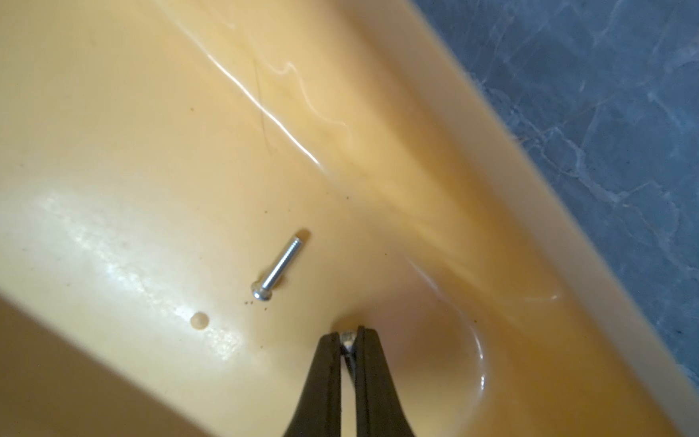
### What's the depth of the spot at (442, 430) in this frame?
around 11.8 centimeters

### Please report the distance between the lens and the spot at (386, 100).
around 9.0 centimeters

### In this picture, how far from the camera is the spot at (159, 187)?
around 8.5 centimeters

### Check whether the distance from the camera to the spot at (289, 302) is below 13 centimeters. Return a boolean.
true

